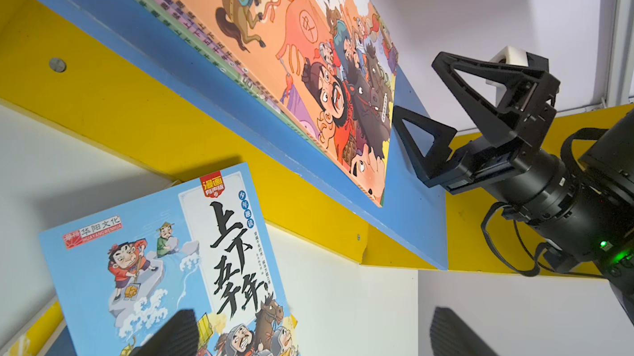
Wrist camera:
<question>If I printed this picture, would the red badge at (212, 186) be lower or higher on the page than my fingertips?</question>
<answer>Higher</answer>
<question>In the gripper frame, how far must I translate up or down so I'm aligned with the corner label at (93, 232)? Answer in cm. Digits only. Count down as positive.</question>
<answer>4.6</answer>
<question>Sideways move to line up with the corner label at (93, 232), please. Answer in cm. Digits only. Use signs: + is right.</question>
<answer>-14.7</answer>
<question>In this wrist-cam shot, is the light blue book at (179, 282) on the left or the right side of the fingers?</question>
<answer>left</answer>
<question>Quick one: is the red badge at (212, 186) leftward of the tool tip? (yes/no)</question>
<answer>Yes</answer>
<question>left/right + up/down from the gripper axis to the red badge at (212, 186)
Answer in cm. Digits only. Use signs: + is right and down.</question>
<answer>-9.4, 6.4</answer>
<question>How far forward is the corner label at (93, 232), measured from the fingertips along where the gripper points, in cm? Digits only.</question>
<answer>9.5</answer>
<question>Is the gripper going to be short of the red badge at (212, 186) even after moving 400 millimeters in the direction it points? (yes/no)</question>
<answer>No</answer>
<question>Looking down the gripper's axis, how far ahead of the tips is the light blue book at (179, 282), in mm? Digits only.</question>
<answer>109</answer>
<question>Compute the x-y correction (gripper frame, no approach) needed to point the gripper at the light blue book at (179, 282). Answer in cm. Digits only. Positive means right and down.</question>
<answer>-10.7, 10.6</answer>
